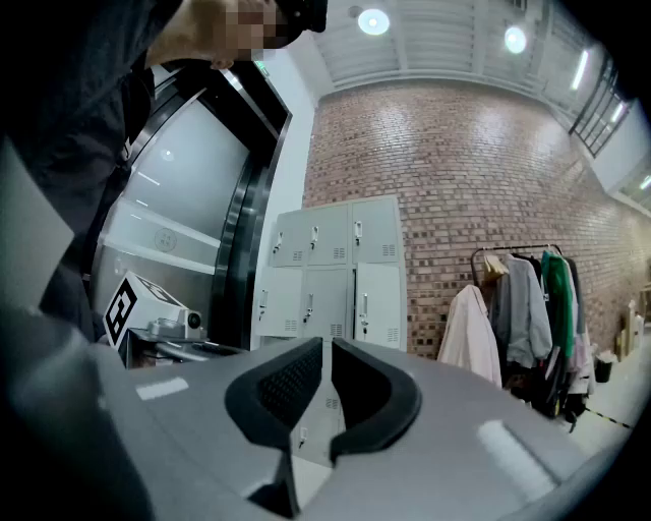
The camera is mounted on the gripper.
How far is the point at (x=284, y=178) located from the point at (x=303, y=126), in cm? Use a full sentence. The 3D distance between the point at (x=284, y=178) and the point at (x=303, y=126) comes to 124.4 cm.
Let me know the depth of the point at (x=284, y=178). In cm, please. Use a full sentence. From the viewpoint of this photo, the point at (x=284, y=178) is 138.0 cm away.
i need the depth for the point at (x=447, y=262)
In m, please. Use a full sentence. The estimated depth of the point at (x=447, y=262) from the camera is 1.060 m.
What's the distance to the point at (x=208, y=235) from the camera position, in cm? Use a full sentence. The distance from the camera to the point at (x=208, y=235) is 86.6 cm.
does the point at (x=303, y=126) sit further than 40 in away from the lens Yes.
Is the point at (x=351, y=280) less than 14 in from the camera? No.
